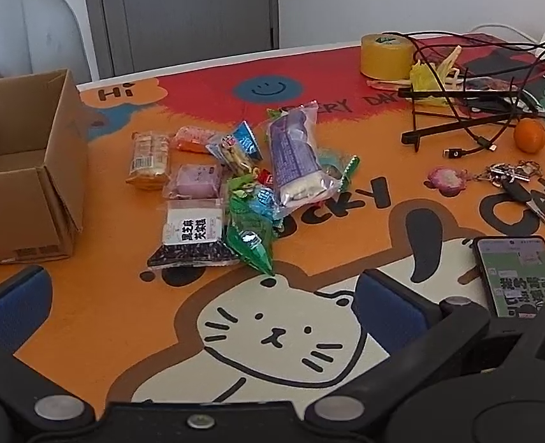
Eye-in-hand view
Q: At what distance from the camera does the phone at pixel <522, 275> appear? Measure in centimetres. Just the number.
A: 36
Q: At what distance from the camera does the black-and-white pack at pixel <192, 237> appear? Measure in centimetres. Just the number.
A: 37
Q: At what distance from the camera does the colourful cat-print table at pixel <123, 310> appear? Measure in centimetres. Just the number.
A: 36
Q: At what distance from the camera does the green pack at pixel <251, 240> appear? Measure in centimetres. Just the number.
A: 37
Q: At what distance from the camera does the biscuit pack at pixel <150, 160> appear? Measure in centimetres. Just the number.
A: 47
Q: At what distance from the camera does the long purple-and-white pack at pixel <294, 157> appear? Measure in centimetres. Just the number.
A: 43
